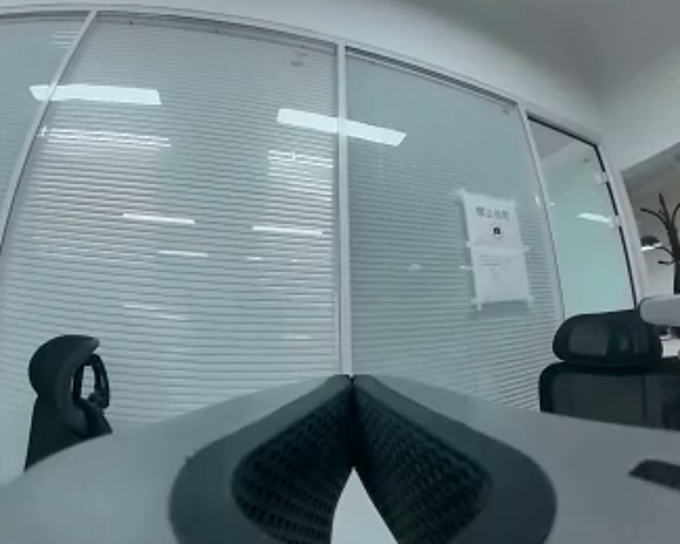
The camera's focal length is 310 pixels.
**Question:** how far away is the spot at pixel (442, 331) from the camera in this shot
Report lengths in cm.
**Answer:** 107.6 centimetres

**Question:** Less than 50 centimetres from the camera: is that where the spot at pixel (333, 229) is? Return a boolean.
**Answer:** false

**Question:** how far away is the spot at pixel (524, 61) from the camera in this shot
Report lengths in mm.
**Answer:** 1636 millimetres

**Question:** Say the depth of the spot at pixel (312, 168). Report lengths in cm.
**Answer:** 102.8 centimetres

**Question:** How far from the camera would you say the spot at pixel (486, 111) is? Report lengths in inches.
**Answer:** 54.6 inches

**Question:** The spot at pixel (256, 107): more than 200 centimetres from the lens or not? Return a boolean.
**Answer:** false

